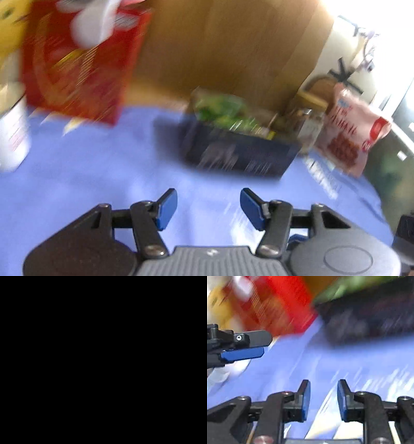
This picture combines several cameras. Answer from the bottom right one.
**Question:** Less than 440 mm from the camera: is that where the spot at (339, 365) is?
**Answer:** Yes.

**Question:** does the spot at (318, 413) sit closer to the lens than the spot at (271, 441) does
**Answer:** No.

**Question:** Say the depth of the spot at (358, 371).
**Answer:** In camera coordinates, the spot at (358, 371) has a depth of 236 mm.

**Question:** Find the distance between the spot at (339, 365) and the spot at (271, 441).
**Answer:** The real-world distance between the spot at (339, 365) and the spot at (271, 441) is approximately 218 mm.

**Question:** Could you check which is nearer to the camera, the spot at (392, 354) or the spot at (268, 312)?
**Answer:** From the camera's viewpoint, the closer of the spot at (392, 354) and the spot at (268, 312) is the spot at (392, 354).

